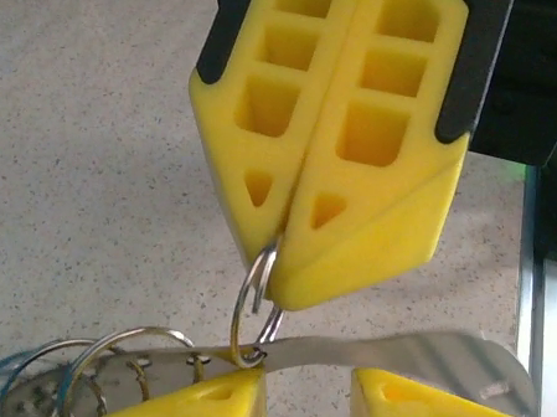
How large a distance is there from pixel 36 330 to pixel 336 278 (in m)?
0.34

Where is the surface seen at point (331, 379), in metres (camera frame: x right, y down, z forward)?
(0.037, 0.118, 0.332)

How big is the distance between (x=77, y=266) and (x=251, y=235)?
13.78 inches

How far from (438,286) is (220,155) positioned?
12.97 inches

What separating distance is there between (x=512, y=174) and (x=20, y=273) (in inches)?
17.12

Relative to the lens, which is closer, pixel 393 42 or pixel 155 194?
pixel 393 42

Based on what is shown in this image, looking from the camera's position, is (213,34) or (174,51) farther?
(174,51)

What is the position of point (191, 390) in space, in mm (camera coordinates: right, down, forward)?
(-14, 30, 79)

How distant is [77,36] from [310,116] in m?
0.58

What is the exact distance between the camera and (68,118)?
49.1 cm

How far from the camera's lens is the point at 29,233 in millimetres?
407

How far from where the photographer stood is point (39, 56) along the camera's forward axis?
553mm

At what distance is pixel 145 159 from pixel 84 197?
0.211 feet

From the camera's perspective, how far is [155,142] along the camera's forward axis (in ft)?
1.55

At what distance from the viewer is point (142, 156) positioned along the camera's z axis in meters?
0.46

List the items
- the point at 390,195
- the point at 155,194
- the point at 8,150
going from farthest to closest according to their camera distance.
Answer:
1. the point at 8,150
2. the point at 155,194
3. the point at 390,195

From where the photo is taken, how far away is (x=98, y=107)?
0.50 meters

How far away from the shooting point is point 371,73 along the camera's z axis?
8.5 centimetres

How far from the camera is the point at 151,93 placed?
514mm

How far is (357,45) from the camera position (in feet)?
0.27

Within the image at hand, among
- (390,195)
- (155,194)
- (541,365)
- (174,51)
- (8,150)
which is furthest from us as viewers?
(174,51)

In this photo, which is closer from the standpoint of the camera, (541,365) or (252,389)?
(252,389)

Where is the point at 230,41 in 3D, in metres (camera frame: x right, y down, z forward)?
(-0.009, -0.030, 0.089)
